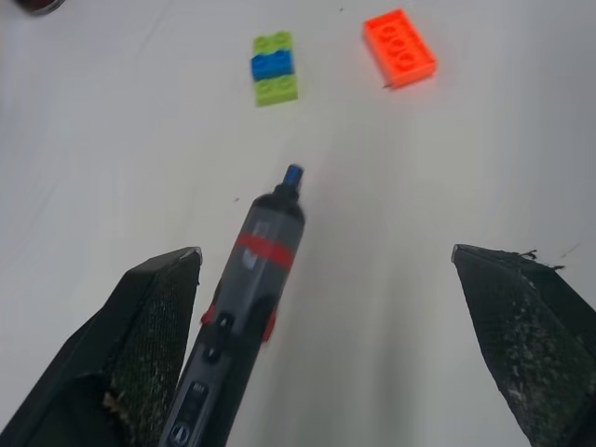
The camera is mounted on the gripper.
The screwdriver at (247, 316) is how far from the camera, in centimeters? Approx. 17 cm.
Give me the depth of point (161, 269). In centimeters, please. Approx. 8 cm.
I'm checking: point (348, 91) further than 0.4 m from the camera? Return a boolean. False
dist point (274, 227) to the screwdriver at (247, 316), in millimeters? Approx. 46 mm.
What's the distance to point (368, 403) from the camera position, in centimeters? Approx. 18 cm.
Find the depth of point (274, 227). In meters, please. Approx. 0.19 m.
